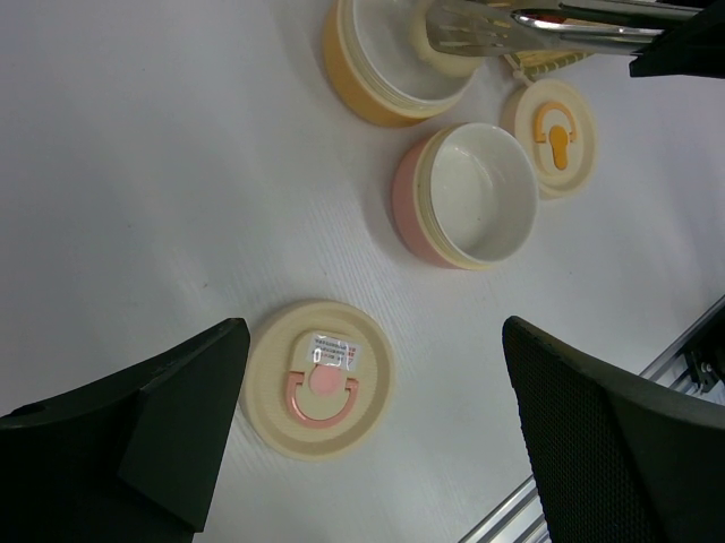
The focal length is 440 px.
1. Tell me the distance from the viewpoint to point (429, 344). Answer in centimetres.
37.9cm
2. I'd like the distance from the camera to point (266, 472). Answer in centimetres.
31.4cm
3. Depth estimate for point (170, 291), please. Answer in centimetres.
28.7cm
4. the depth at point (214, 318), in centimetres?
30.0cm
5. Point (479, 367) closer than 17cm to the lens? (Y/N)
N
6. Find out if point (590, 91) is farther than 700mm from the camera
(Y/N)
N
